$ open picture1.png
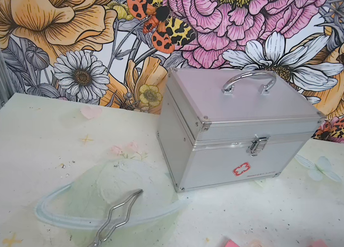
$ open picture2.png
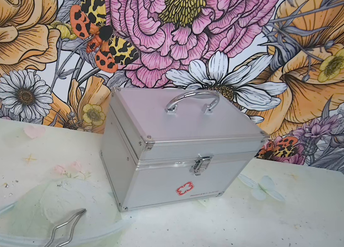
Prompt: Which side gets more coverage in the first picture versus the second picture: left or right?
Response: left

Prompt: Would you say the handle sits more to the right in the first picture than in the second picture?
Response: yes

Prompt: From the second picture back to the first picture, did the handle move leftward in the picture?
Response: no

